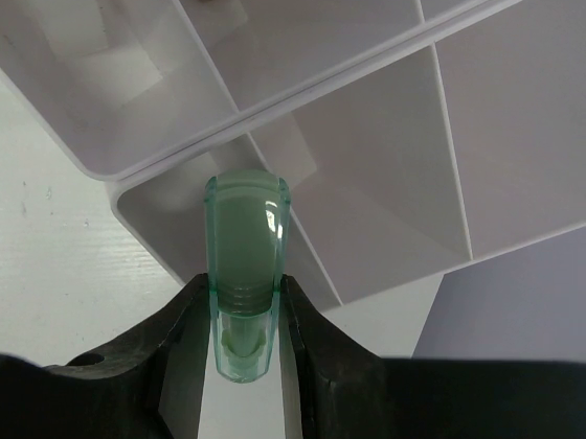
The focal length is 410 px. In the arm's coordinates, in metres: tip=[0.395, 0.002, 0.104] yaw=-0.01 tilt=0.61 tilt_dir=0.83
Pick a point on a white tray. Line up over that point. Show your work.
White tray: at (284, 94)
Going straight down, the gripper lands at: (244, 284)
Error right in the image ≈ 0.009 m
Error up in the image ≈ 0.066 m
Image right, in the arm's axes = (cos(yaw), sin(yaw)) = (cos(-0.01), sin(-0.01)) = (1.000, -0.010)
Image up, in the arm's axes = (-sin(yaw), cos(yaw)) = (0.010, 1.000)
Move = error right × image right + error up × image up = 0.009 × (1.000, -0.010) + 0.066 × (0.010, 1.000) = (0.010, 0.066) m
Goal = tip + move = (0.395, 0.002) + (0.010, 0.066) = (0.405, 0.068) m
Length of the move = √(0.010² + 0.066²) = 0.067 m
Already lined up (within 0.02 m)? 0.067 ≥ 0.02, so no
